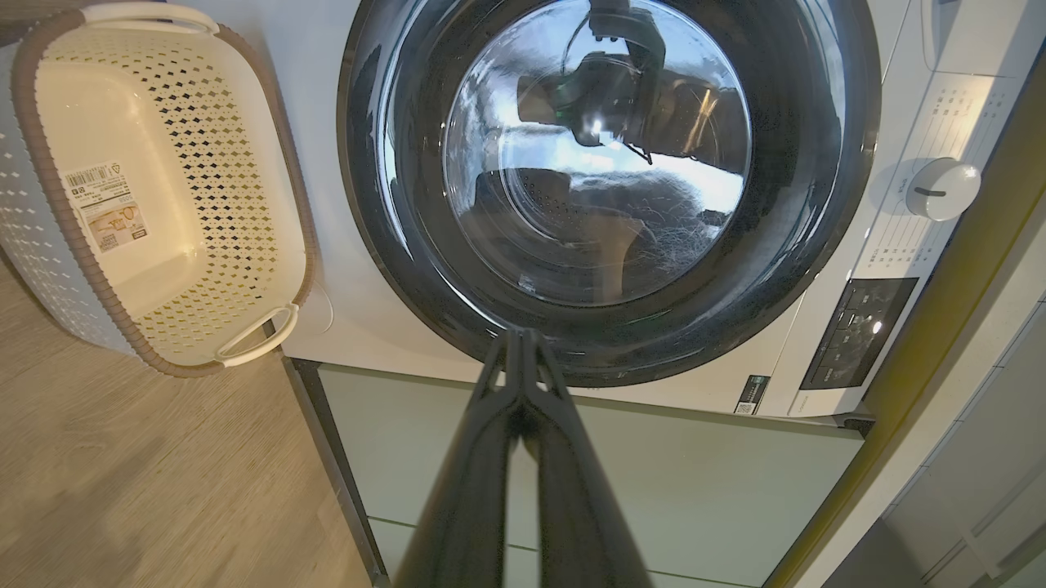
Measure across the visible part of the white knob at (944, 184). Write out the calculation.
Actual size ≈ 5.3 cm
Edges: (933, 220), (953, 159)
Apparent size = √((953 − 933)² + (220 − 159)²) = 64 px
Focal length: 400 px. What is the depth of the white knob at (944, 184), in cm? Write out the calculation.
Depth = focal length × actual size / apparent size = 400 × 5.3 / 64 = 33.1 cm
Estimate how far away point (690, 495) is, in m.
0.572
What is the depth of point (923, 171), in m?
0.334
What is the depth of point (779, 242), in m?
0.376
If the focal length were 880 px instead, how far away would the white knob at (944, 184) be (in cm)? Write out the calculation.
Depth = focal length × actual size / apparent size = 880 × 5.3 / 64 = 72.9 cm
